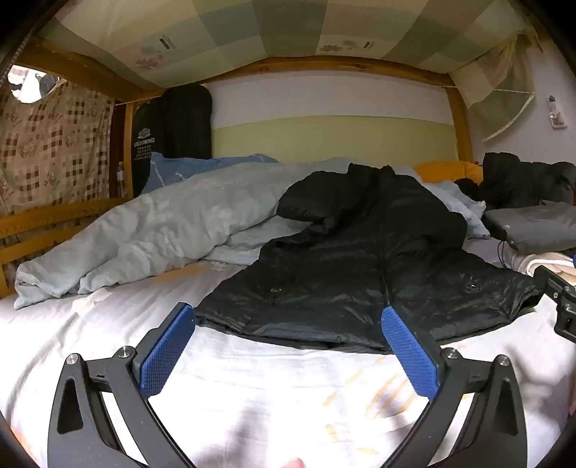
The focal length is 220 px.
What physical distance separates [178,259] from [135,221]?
7.99 inches

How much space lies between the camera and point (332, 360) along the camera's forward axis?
0.671ft

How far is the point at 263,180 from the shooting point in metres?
0.711

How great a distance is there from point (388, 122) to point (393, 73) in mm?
332

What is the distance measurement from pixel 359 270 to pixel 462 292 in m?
0.197

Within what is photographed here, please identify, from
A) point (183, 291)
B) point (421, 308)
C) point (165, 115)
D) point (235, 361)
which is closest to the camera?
point (235, 361)

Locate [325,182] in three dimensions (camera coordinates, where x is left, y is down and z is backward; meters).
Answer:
(-0.105, -0.153, -0.571)

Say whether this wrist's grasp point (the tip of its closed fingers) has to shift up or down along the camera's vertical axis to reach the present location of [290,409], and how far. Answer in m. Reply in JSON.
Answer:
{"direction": "down", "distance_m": 0.106}

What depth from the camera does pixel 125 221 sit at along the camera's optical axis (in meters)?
0.542

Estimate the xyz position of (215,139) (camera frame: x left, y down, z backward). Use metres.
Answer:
(0.367, -0.519, -1.021)

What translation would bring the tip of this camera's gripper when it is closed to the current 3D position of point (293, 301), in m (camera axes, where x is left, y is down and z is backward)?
(-0.010, 0.058, -0.194)

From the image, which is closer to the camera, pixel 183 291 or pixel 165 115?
pixel 183 291

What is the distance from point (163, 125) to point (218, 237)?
0.832 metres

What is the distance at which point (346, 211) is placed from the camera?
0.535 metres

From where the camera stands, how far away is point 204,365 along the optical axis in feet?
0.655

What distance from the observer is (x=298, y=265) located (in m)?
0.469

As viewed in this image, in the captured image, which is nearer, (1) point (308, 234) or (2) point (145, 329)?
(2) point (145, 329)

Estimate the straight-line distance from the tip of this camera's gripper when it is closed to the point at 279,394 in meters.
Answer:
0.107

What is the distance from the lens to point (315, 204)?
1.678ft

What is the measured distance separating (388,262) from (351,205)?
8.10 inches

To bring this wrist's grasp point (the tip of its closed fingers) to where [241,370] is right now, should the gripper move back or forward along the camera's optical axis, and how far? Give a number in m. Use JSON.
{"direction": "forward", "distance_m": 0.064}

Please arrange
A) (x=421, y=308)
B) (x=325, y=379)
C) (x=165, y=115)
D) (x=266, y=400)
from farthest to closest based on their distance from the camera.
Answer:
1. (x=165, y=115)
2. (x=421, y=308)
3. (x=325, y=379)
4. (x=266, y=400)

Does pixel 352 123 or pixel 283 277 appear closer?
pixel 283 277

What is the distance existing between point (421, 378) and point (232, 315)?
25.2cm

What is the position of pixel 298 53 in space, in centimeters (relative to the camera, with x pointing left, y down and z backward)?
(-6.2, -92.7, -81.1)

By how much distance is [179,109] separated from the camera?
907mm

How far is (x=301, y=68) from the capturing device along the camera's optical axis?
91.8cm
